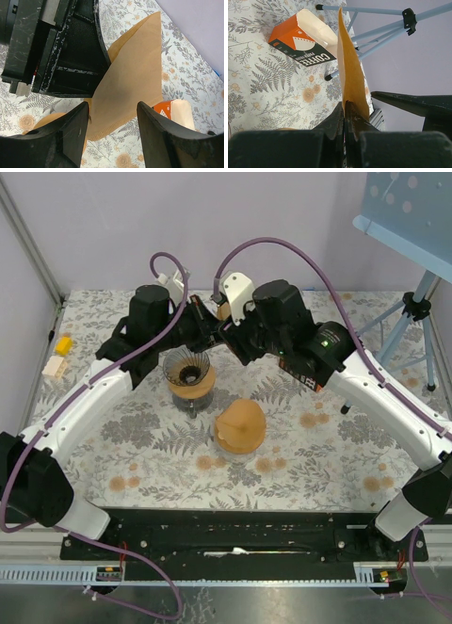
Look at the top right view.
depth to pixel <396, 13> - 424 millimeters.
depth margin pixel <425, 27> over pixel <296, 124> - 175 millimeters.
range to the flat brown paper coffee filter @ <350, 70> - 121 millimeters.
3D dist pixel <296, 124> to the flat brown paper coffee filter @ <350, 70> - 365 millimeters.
